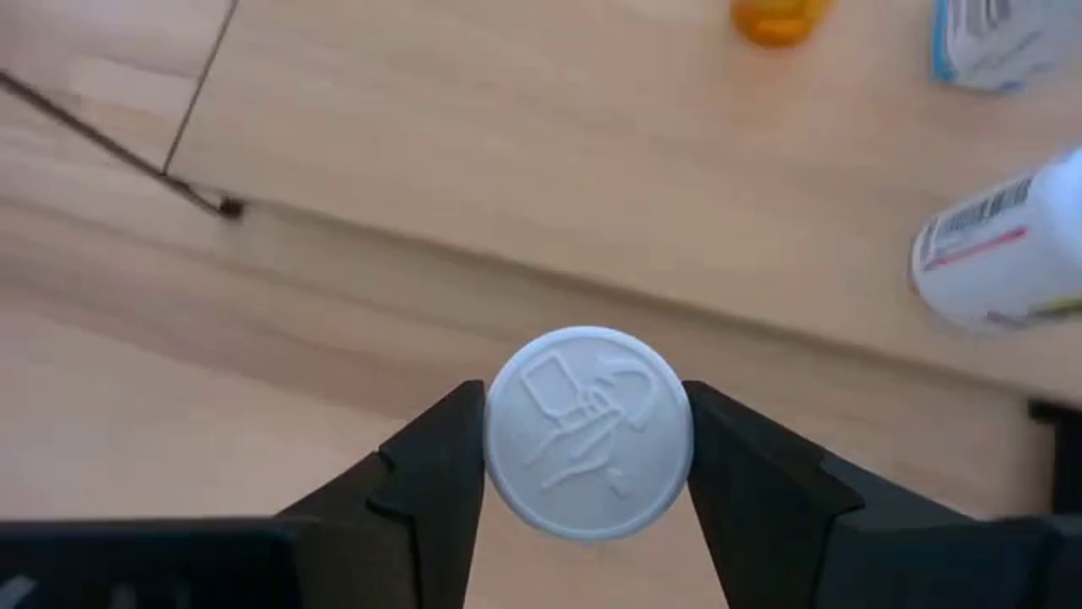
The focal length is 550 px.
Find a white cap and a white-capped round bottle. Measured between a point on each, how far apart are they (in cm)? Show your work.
White cap: pixel (587, 416), depth ≈ 9.5 cm
White-capped round bottle: pixel (998, 247), depth ≈ 17.1 cm
Offset across the image ≈ 14.1 cm
Depth offset = 17.1 - 9.5 = 7.6 cm
Distance = √(offset across the image² + depth offset²) = √(14.1² + 7.6²) = 16.0 cm
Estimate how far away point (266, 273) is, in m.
0.272
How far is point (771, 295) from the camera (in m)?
0.215
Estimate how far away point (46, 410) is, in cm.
26.2
